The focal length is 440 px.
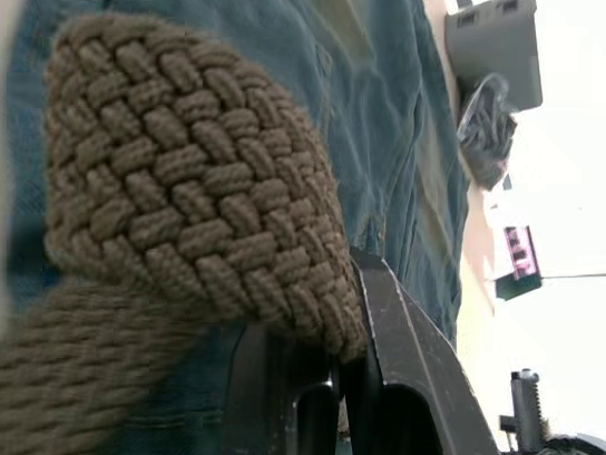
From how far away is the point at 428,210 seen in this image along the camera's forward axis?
0.377m

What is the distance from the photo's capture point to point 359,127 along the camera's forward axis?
0.888ft

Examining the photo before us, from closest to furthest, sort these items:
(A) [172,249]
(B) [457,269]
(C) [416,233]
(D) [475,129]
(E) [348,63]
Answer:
(A) [172,249] → (E) [348,63] → (C) [416,233] → (B) [457,269] → (D) [475,129]

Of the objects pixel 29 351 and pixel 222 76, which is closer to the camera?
pixel 222 76

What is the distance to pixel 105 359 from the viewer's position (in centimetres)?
7.8

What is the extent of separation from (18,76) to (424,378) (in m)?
0.110

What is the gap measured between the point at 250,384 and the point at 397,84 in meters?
0.312

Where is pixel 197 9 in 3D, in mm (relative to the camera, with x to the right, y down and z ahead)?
(-38, -78, 155)

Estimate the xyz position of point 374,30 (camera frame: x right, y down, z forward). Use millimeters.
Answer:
(51, -139, 312)

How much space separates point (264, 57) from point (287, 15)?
0.102 ft

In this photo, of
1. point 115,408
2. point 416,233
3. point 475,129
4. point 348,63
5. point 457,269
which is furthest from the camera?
point 475,129

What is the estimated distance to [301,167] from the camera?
63mm

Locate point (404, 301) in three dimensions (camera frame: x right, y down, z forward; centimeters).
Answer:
(1.6, 1.2, 7.0)

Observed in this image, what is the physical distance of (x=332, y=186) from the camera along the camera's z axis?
67 millimetres

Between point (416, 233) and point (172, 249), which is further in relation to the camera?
point (416, 233)

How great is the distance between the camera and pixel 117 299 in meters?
0.081

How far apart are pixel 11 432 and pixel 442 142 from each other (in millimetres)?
430

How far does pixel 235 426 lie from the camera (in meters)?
0.056

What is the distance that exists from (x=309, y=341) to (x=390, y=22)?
1.094 feet

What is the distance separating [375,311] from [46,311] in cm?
6.4

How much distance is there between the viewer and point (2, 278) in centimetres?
9.1

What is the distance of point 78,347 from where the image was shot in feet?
0.262

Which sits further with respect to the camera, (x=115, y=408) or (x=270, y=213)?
(x=115, y=408)
